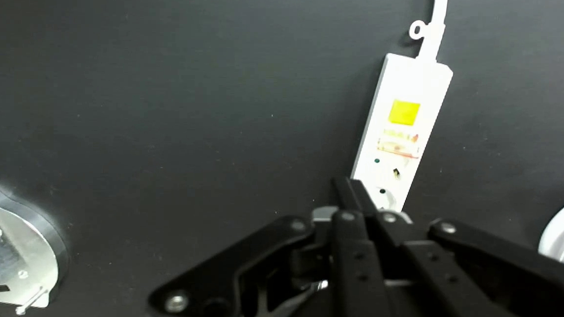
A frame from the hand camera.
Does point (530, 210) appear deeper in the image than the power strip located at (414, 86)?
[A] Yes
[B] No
[A] Yes
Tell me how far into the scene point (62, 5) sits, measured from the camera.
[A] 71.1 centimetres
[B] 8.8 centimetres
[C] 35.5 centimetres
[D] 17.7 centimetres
[C] 35.5 centimetres
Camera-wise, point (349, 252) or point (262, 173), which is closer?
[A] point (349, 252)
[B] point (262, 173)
[A] point (349, 252)
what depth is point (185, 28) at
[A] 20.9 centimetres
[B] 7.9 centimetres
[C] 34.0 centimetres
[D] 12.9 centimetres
[C] 34.0 centimetres
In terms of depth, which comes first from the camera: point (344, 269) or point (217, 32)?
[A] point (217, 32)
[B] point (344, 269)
[B] point (344, 269)
